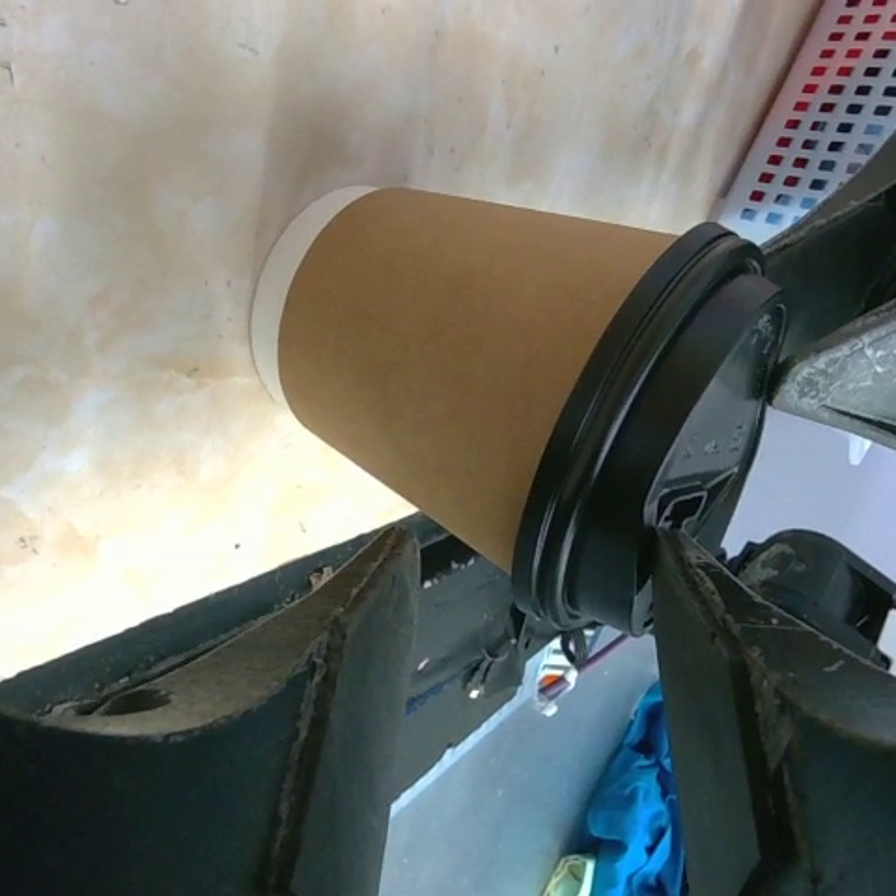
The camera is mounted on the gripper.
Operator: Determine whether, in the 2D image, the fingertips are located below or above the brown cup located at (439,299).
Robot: In the 2D image, the fingertips are below the brown cup located at (439,299).
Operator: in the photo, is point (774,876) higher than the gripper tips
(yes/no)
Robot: No.
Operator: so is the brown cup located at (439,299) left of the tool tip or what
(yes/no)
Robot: Yes
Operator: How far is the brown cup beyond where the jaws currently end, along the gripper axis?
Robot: It's 4cm.
